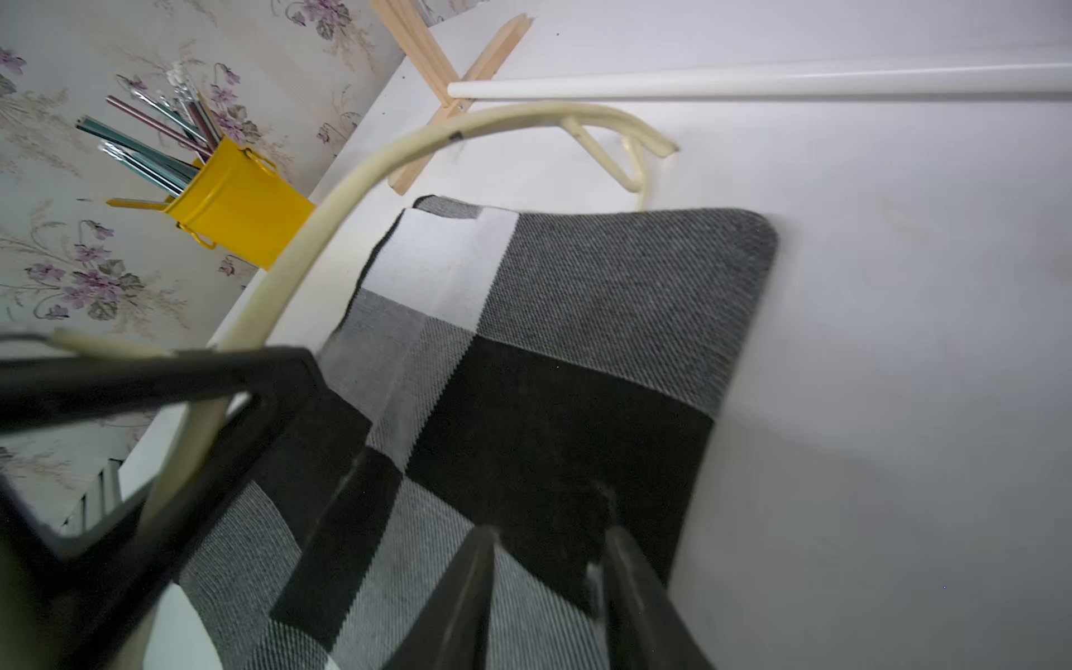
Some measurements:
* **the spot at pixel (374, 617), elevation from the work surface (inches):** 0.7
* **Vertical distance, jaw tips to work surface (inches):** 2.5
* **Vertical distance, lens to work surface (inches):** 6.2
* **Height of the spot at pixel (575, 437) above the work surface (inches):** 0.7
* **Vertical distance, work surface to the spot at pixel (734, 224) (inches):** 0.6
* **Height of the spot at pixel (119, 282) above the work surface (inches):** 3.7
